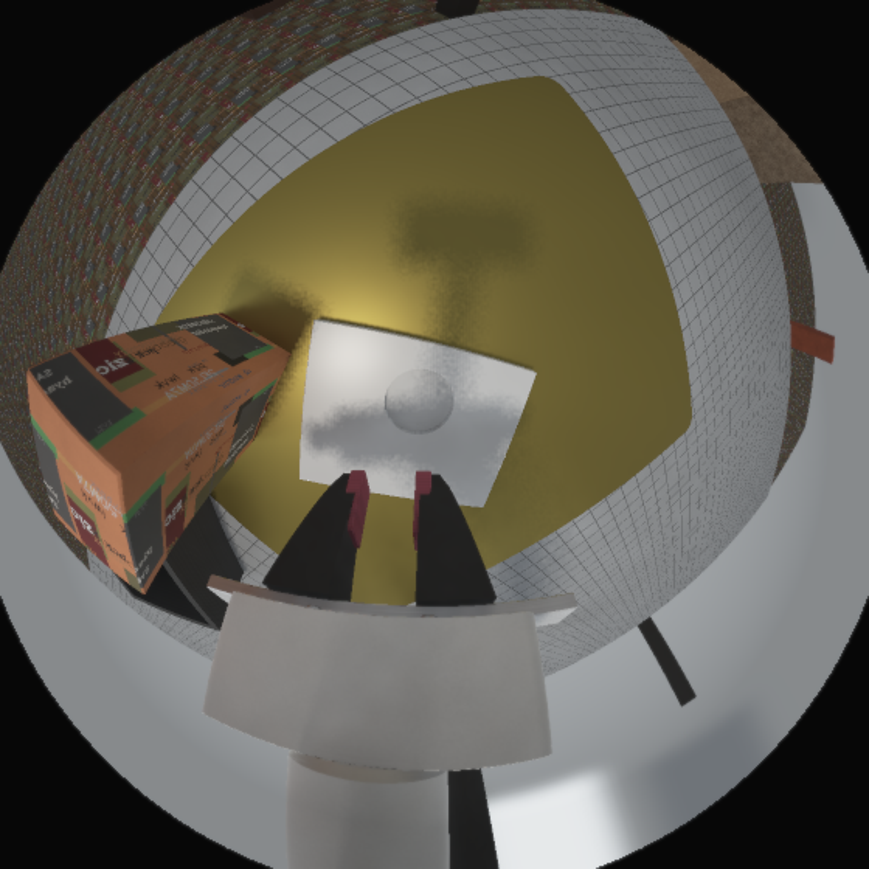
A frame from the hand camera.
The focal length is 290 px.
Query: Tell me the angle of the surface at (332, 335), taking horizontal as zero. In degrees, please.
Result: 0 deg
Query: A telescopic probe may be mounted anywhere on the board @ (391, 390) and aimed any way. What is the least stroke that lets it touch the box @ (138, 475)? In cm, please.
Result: 1.3 centimeters
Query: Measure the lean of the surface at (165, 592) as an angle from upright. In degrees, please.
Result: 0 deg
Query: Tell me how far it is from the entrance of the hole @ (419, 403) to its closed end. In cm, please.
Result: 0.5 centimeters
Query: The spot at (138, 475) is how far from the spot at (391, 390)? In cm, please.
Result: 13.5 centimeters
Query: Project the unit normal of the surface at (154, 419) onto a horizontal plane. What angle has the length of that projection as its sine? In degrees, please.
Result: 90 deg
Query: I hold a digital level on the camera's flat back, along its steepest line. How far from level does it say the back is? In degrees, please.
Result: 27 deg
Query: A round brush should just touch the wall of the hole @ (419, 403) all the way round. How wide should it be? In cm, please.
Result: 4.0 centimeters
